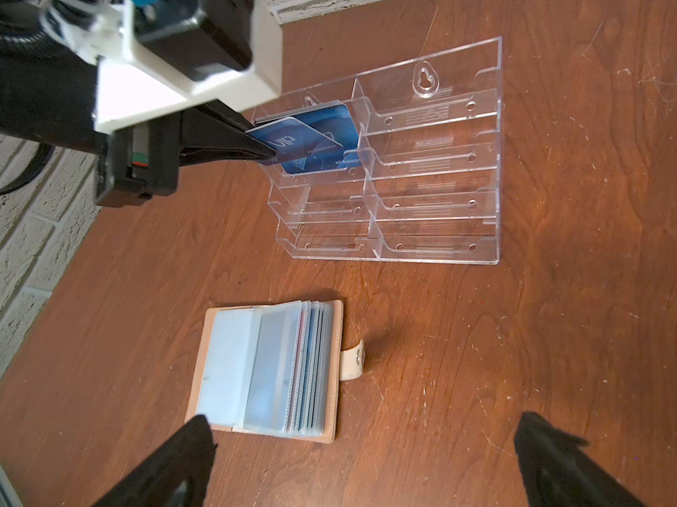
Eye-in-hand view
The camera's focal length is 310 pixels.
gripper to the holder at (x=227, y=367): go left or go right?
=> left
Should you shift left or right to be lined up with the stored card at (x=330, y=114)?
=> left
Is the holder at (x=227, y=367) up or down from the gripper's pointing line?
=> down
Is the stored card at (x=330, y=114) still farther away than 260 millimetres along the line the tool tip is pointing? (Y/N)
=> N
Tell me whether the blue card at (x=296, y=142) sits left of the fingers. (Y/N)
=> Y
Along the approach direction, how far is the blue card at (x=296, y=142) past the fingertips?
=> about 20.4 centimetres
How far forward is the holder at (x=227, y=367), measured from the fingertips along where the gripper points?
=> about 15.0 centimetres
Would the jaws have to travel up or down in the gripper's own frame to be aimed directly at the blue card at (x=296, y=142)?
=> up
